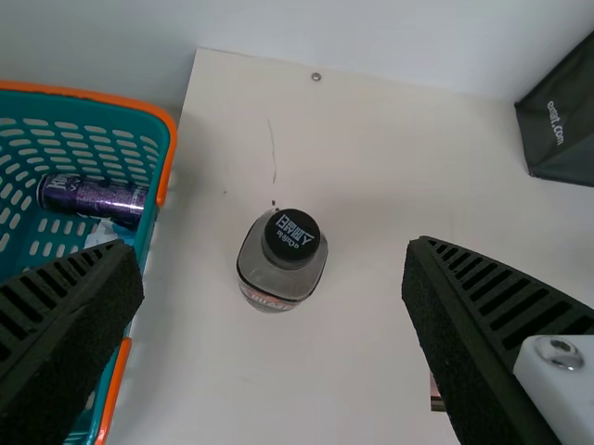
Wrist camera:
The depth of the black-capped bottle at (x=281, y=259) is 233 mm.
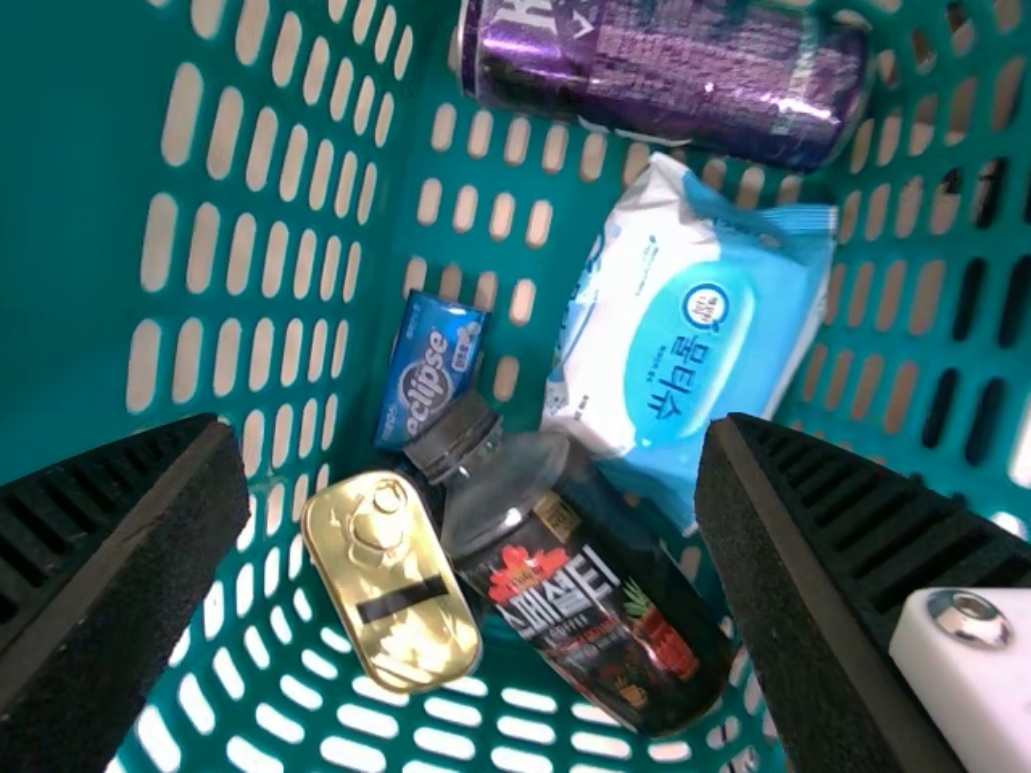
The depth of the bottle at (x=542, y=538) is 237 mm.
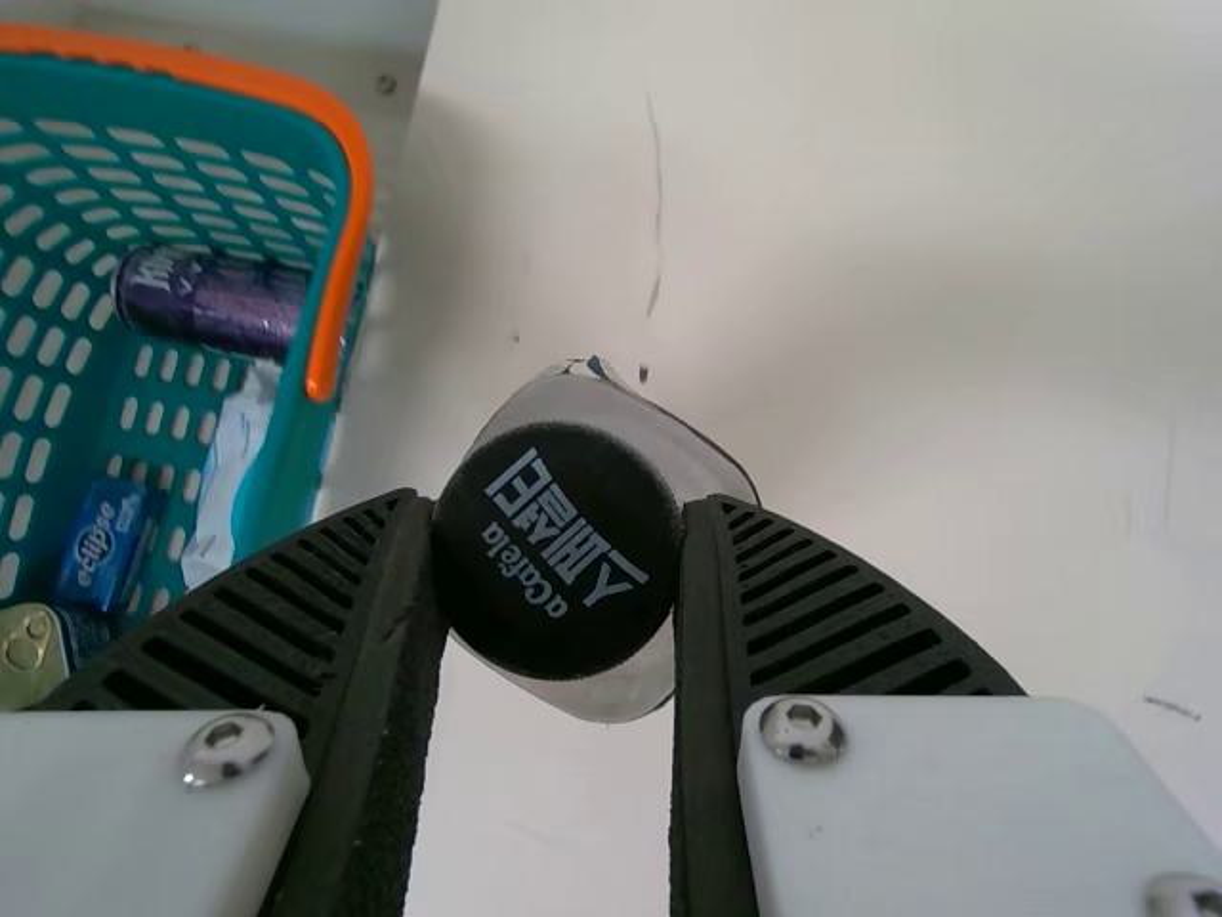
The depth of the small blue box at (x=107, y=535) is 437 mm.
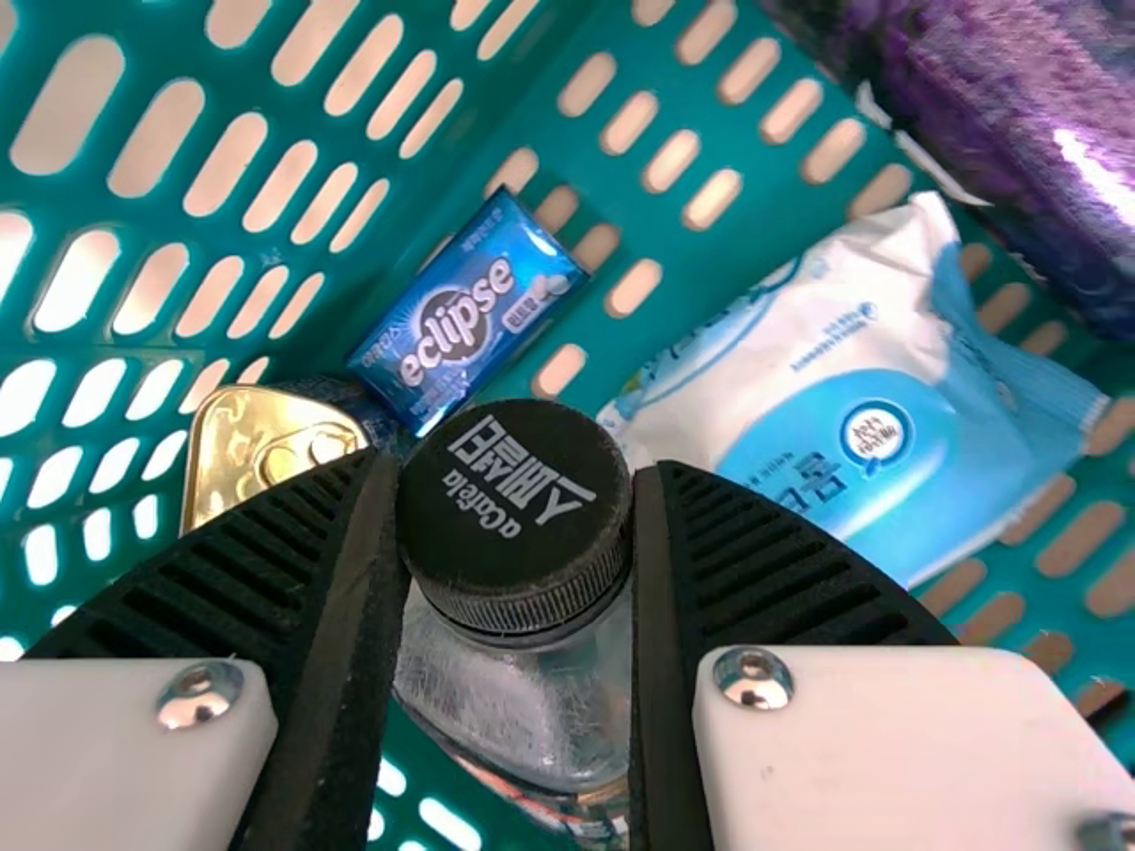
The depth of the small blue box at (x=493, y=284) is 207 mm.
